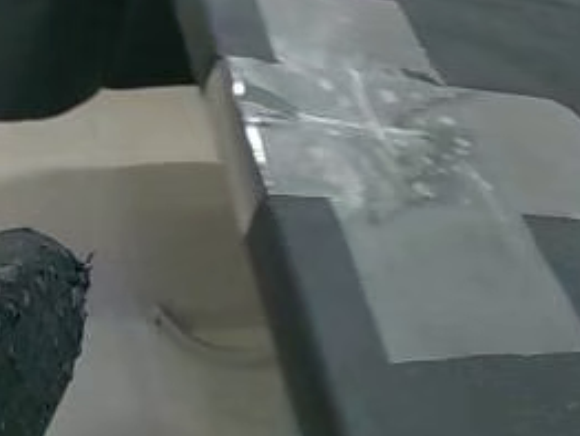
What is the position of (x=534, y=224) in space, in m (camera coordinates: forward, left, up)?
(0.255, -0.069, -0.002)

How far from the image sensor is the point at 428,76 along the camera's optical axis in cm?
29.9

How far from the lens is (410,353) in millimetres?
208

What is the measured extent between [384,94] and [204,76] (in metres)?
0.056

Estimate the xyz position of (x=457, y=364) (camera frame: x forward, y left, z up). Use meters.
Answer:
(0.210, -0.039, -0.033)

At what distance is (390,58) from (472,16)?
63 mm

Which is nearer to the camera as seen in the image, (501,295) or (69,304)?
(69,304)

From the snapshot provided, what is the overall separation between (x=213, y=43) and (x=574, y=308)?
13.1 cm

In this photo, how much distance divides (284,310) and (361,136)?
0.070 metres

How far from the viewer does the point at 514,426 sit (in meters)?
0.202

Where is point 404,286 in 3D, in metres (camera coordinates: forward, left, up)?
(0.222, -0.028, -0.017)

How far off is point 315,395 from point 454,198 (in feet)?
0.263

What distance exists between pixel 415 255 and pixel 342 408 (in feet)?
0.173

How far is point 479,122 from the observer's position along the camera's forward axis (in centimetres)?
28.6

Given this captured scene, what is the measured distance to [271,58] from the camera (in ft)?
0.913

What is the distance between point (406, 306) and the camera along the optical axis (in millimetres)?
217

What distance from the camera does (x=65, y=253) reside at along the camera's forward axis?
10.4 centimetres

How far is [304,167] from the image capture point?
0.244 metres

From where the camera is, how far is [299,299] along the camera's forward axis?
0.212 meters
